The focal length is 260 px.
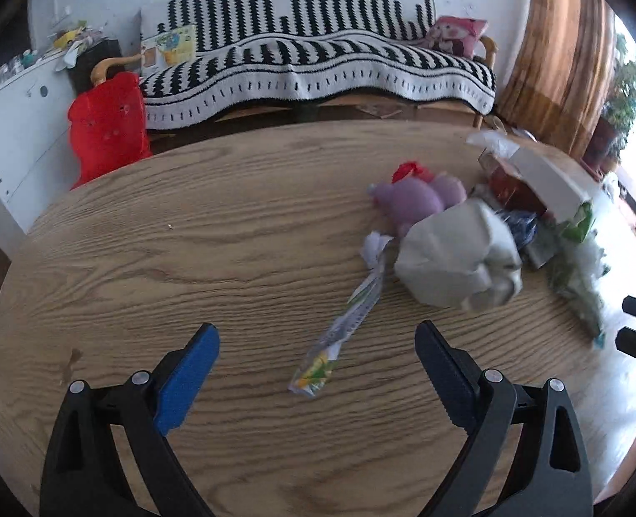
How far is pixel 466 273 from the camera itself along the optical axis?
0.107 m

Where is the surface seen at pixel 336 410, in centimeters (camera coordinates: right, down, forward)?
(1.0, 8.4, 12.4)

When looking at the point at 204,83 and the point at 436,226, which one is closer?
the point at 436,226

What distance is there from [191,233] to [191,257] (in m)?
0.027

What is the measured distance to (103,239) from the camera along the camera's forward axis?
0.657 ft

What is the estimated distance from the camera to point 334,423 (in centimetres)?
12.0

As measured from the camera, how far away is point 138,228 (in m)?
0.207

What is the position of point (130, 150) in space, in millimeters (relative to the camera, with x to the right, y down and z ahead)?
(-588, -336, 590)

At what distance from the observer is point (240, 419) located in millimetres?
120

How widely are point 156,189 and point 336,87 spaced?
712mm

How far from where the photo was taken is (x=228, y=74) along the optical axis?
2.005ft

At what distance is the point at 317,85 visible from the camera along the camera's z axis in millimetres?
687

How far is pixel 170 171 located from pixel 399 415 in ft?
1.073

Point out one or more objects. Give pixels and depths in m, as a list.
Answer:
- long twisted wrapper (338, 329): 0.147 m
- wooden worktop (146, 254): 0.188 m

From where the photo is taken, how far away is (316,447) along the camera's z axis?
11.1 centimetres

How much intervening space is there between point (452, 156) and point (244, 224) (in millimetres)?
261

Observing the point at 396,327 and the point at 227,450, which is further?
the point at 396,327

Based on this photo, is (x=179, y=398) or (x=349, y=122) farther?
(x=349, y=122)
